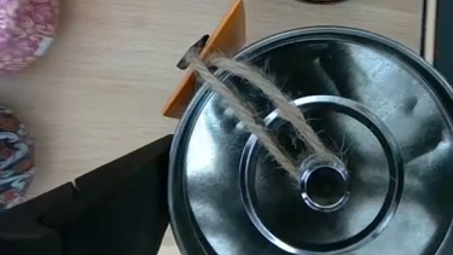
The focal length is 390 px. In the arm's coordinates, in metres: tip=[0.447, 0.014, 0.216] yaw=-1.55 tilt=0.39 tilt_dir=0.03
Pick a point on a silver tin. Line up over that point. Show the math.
Silver tin: at (323, 160)
Going straight down, the gripper lands at: (317, 153)
Error right in the picture ≈ 0.000 m
Error up in the picture ≈ 0.002 m
Picture right, in the arm's axes = (cos(yaw), sin(yaw)) = (cos(-1.55), sin(-1.55)) = (0.021, -1.000)
Picture up, in the arm's axes = (-sin(yaw), cos(yaw)) = (1.000, 0.021)
Move = error right × picture right + error up × picture up = 0.000 × (0.021, -1.000) + 0.002 × (1.000, 0.021) = (0.002, 0.000) m
New position = tip + move = (0.447, 0.014) + (0.002, 0.000) = (0.449, 0.014) m
Distance to move = √(0.002² + 0.000²) = 0.002 m
Already lined up (within 0.02 m)? 0.002 < 0.02, so yes
